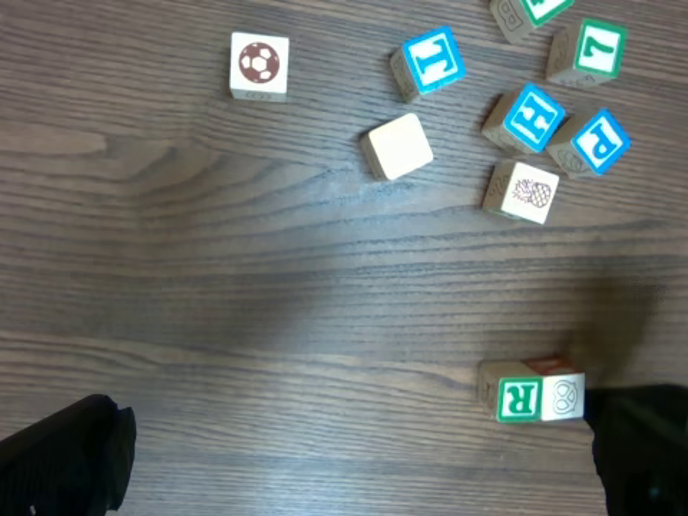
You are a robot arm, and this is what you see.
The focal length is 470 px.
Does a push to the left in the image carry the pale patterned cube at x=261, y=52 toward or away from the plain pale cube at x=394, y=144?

Away from.

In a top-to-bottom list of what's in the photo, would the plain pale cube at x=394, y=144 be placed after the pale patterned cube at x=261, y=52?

Yes.

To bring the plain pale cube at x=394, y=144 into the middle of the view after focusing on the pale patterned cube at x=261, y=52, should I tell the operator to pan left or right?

Right.

